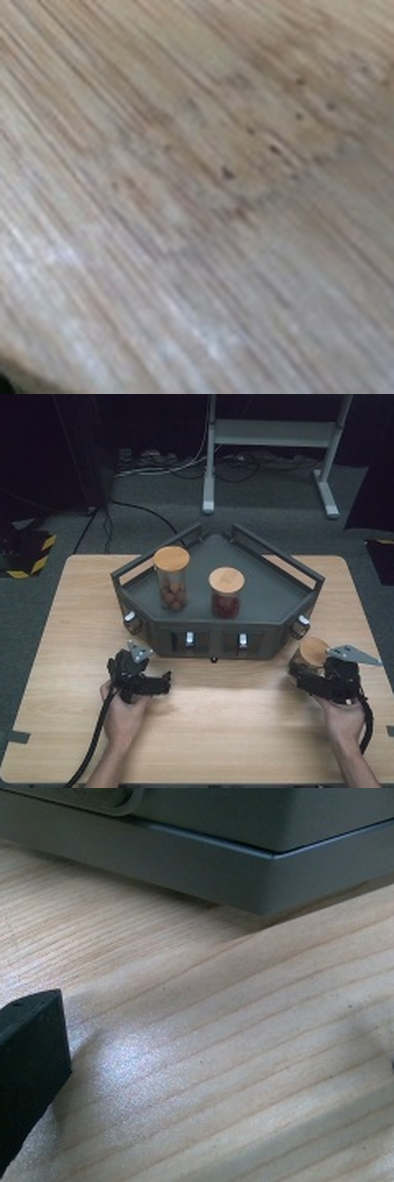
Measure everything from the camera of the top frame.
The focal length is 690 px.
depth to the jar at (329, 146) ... 0.056m
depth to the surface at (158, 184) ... 0.054m
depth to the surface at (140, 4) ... 0.066m
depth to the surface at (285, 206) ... 0.053m
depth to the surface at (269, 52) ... 0.062m
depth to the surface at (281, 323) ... 0.047m
